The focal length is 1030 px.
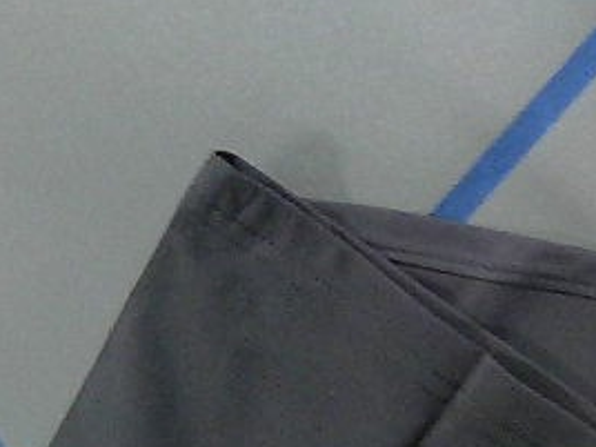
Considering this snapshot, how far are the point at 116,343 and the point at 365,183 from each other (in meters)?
0.099

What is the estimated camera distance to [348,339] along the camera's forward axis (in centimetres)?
31.4

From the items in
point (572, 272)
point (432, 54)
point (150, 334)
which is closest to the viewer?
point (572, 272)

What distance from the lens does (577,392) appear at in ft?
0.935

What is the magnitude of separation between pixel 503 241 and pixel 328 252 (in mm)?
54

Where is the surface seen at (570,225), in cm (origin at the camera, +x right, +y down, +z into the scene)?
(7.9, 0.0, 29.3)

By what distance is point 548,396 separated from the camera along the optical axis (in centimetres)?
28.8

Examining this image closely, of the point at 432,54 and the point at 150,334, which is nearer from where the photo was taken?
the point at 432,54

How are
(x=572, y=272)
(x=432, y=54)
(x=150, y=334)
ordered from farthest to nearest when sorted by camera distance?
(x=150, y=334)
(x=432, y=54)
(x=572, y=272)

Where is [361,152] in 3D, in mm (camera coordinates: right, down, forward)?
(20, -22, 318)

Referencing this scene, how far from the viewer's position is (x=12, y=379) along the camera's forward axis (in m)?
0.362

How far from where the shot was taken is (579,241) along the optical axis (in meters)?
0.291

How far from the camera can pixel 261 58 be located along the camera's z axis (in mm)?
332

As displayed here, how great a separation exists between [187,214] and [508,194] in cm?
10.3

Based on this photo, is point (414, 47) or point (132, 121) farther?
point (132, 121)

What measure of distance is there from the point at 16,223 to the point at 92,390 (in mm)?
62

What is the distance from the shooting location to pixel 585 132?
0.959 feet

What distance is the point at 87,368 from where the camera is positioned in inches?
13.81

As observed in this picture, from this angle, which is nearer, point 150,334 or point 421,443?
point 421,443

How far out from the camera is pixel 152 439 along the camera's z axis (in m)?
0.340

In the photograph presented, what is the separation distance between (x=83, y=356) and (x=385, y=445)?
10.8 centimetres

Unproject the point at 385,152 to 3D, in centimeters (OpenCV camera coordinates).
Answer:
(2.7, -2.2, 31.5)

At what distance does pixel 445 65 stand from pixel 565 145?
44mm
